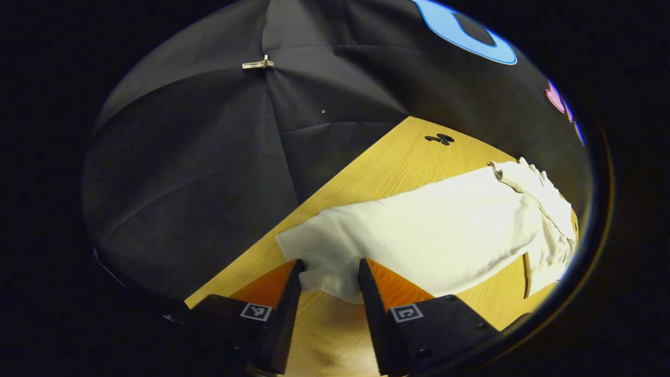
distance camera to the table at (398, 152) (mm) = 327
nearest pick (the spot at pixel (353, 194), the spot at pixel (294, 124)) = spot at pixel (353, 194)
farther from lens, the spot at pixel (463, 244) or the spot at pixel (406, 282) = spot at pixel (463, 244)
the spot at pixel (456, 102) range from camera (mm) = 366
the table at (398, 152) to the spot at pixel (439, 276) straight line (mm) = 275
